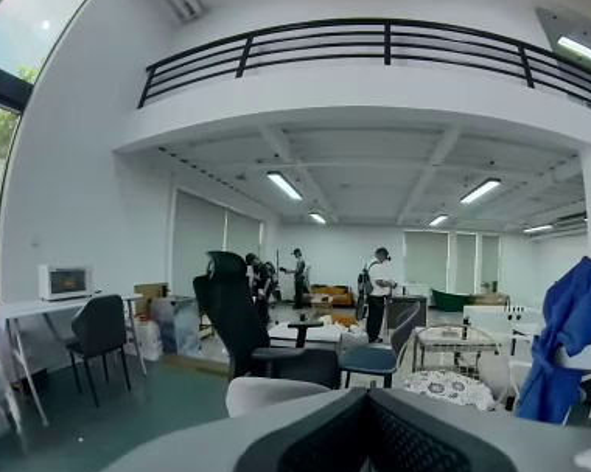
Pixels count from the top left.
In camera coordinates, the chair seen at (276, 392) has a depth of forty-four centimetres.
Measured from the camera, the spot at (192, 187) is four hundred twenty-one centimetres away.
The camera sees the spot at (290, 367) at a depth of one hundred seventeen centimetres.
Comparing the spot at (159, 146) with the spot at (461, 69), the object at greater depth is the spot at (159, 146).
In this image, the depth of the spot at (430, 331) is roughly one hundred sixty-five centimetres.
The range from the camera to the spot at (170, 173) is three hundred seventy-seven centimetres.
